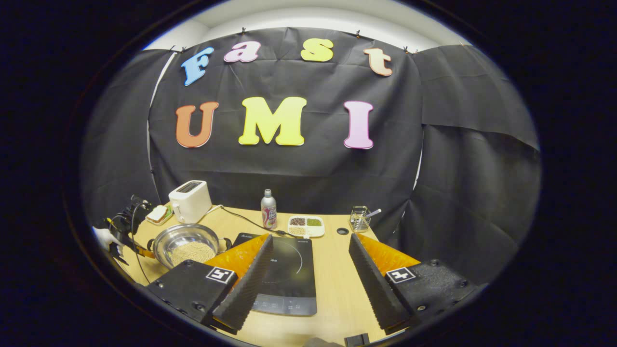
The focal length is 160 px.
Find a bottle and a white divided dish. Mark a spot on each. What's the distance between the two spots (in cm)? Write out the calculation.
Bottle: pixel (268, 203), depth ≈ 58.3 cm
White divided dish: pixel (305, 230), depth ≈ 61.0 cm
Offset in the image plane ≈ 19.5 cm
Depth offset = 61.0 - 58.3 = 2.7 cm
Distance = sqrt(offset in the image plane^2 + depth offset^2) = sqrt(19.5^2 + 2.7^2) = 19.7 cm
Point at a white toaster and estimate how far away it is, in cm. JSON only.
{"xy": [189, 196], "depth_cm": 50.8}
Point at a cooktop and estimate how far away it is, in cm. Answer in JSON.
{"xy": [296, 275], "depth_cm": 34.1}
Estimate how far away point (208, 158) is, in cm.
75.0
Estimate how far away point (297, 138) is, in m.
0.76
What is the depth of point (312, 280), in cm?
32.7
